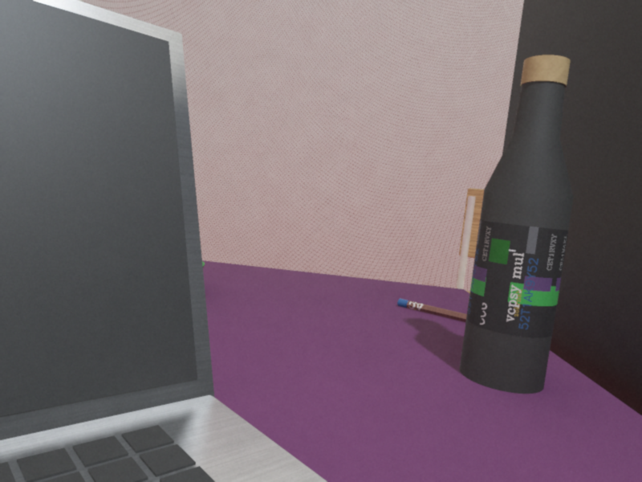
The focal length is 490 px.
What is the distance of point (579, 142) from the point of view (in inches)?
20.31

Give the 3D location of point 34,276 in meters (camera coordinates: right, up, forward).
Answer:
(-0.124, -0.015, 0.214)

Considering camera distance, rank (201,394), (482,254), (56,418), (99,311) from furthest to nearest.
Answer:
(482,254) > (201,394) > (99,311) > (56,418)

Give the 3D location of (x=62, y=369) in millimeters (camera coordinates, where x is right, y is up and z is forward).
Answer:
(-112, -56, 213)

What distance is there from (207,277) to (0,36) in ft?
1.410

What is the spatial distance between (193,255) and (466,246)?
171.3 centimetres

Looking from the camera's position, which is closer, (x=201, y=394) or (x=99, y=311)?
(x=99, y=311)

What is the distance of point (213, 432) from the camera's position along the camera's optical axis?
0.715 ft

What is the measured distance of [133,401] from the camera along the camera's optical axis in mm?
230

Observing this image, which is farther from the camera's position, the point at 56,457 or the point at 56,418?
the point at 56,418

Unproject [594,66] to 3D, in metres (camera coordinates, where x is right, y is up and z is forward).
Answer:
(0.278, 0.178, 0.502)

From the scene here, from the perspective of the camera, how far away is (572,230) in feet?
1.671

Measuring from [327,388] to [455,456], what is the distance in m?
0.094

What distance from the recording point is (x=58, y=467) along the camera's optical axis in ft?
0.587

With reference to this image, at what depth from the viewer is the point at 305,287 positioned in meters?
0.632

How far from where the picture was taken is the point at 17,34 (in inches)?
9.06

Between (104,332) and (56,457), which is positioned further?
(104,332)

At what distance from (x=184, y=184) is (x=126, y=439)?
133 millimetres

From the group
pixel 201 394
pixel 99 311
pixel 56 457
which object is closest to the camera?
pixel 56 457

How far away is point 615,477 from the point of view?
24.1 cm

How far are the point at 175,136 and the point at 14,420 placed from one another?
157mm

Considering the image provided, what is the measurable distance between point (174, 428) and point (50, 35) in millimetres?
196

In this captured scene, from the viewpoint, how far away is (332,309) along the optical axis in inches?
20.82
